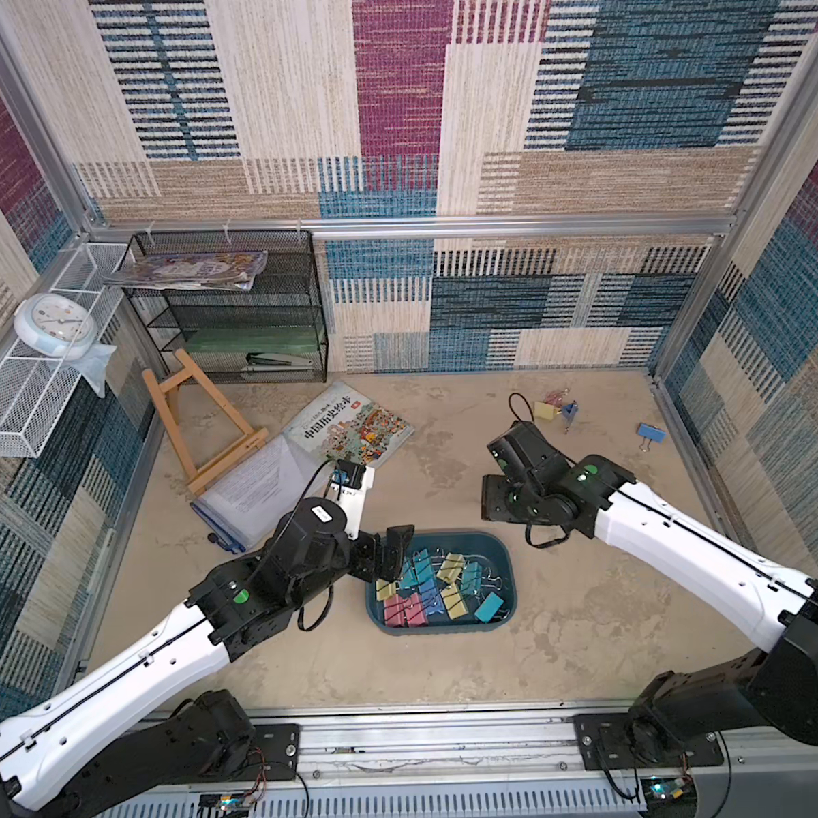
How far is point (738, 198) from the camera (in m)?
0.931
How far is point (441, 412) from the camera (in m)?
1.163
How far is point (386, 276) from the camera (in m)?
1.065
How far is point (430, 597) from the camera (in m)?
0.857
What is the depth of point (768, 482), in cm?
92.3
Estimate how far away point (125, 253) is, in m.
0.900
